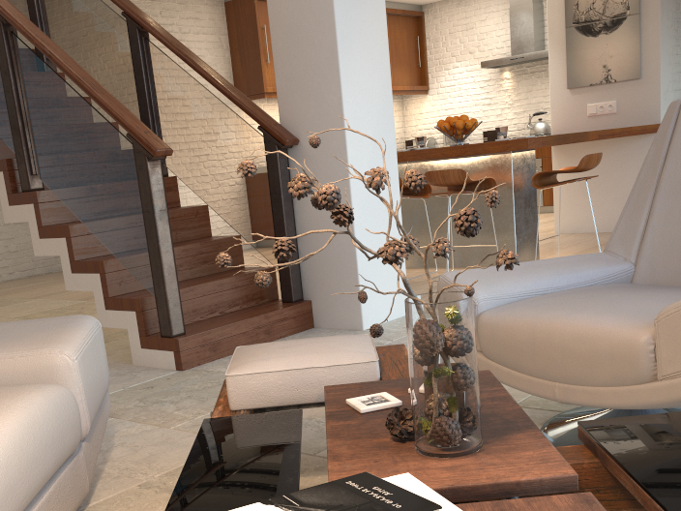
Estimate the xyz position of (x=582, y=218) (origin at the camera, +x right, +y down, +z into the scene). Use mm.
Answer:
(2265, -330, 8137)

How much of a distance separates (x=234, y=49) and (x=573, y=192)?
408cm

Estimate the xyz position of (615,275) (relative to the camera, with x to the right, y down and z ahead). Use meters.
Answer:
(0.91, 0.07, 2.87)

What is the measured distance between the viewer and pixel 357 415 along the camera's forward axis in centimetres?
175

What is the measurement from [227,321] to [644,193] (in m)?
2.21

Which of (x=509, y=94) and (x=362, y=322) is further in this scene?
(x=509, y=94)

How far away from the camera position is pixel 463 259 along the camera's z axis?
656 cm

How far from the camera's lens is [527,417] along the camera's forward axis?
1.64 m

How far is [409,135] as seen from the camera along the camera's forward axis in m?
12.4

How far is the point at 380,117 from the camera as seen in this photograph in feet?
15.4

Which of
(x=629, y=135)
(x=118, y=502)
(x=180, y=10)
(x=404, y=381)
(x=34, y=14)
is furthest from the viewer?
(x=180, y=10)

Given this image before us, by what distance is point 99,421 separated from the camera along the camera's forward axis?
99.9 inches

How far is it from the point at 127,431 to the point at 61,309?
3.74 metres

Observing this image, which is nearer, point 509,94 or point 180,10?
point 180,10

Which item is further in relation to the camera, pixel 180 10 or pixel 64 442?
pixel 180 10

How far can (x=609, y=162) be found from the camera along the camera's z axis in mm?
7924

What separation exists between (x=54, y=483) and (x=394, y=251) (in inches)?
47.5

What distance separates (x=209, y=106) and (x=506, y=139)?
234 cm

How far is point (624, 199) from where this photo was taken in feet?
25.8

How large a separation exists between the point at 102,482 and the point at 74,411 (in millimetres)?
449

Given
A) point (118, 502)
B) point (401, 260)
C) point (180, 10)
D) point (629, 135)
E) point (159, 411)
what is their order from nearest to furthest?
point (401, 260) < point (118, 502) < point (159, 411) < point (629, 135) < point (180, 10)

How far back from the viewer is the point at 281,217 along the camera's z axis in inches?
185

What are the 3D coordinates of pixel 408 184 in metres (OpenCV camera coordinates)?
(0.11, -0.11, 1.38)
